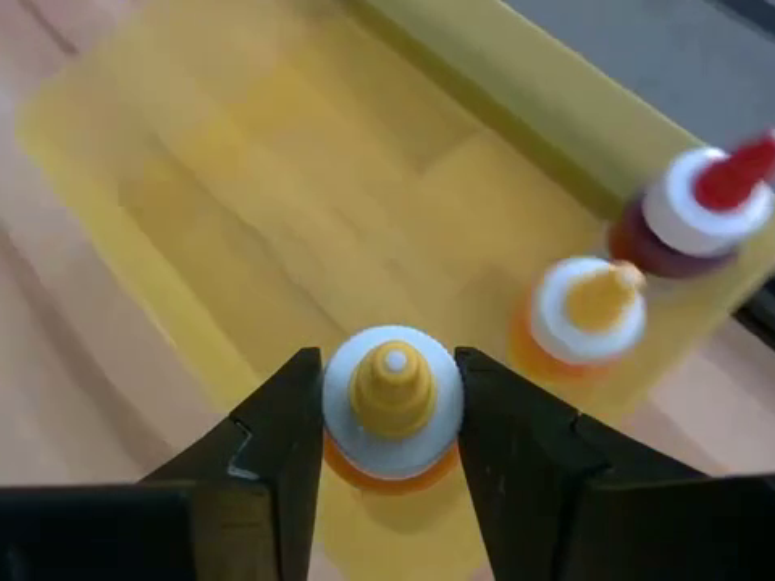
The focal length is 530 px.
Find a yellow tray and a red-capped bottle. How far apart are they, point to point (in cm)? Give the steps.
Yellow tray: at (330, 163), depth: about 27.5 cm
Red-capped bottle: at (703, 208), depth: about 14.9 cm
Difference across the image: about 11.8 cm
Depth difference = 27.5 - 14.9 = 12.6 cm
Total distance = sqrt(difference across the image^2 + depth difference^2) = sqrt(11.8^2 + 12.6^2) = 17.3 cm
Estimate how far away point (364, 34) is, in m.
0.297
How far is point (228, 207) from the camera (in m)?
0.275
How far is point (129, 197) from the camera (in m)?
0.285
